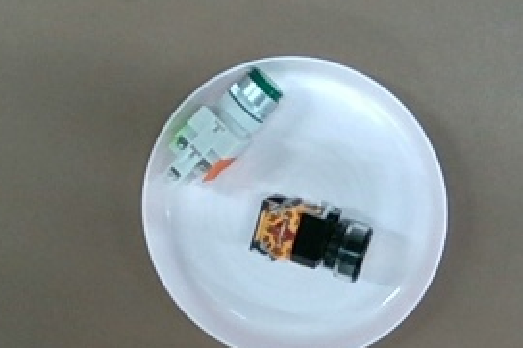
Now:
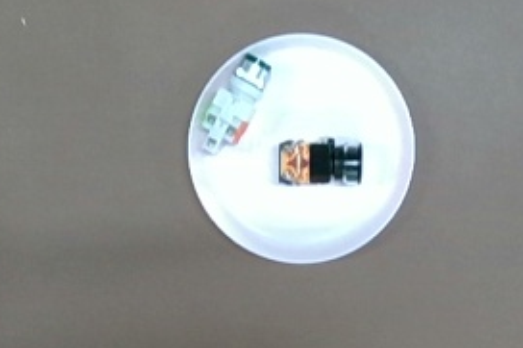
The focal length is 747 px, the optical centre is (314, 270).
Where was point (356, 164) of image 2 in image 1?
[357, 255]
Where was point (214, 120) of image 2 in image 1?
[184, 145]
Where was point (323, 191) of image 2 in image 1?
[307, 275]
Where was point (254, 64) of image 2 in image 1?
[256, 85]
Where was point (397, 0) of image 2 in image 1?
[477, 50]
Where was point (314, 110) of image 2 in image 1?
[325, 163]
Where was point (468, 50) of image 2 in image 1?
out of view
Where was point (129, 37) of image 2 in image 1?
out of view
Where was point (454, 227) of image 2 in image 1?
out of view
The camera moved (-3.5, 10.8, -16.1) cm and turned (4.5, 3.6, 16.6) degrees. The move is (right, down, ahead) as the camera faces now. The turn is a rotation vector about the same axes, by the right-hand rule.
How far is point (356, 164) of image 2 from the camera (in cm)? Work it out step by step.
Same point in image 1: (357, 255)
Lens distortion: small
With the camera's turn undone = (357, 255) rotated by (-4.5, -3.6, -16.6) degrees = (313, 308)
Disparity in y = 308 − 164 = 144 px
Pixels from centre = 308 − 270 = 38 px
Depth = (focal length × move down − pixels from centre × move ahead) ÷ disparity = (747 × 10.8 − 38 × (-16.1)) ÷ 144 = (8067.6 − (-611.8)) ÷ 144 = 8679.4 ÷ 144 = 60.3 cm
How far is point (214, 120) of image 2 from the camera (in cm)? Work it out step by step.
Same point in image 1: (184, 145)
Lens distortion: small
With the camera's turn undone = (184, 145) rotated by (-4.5, -3.6, -16.6) degrees = (115, 252)
Disparity in y = 252 − 120 = 132 px
Pixels from centre = 252 − 270 = -18 px
Depth = (focal length × move down − pixels from centre × move ahead) ÷ disparity = (747 × 10.8 − (-18) × (-16.1)) ÷ 132 = (8067.6 − 289.8) ÷ 132 = 7777.8 ÷ 132 = 58.9 cm
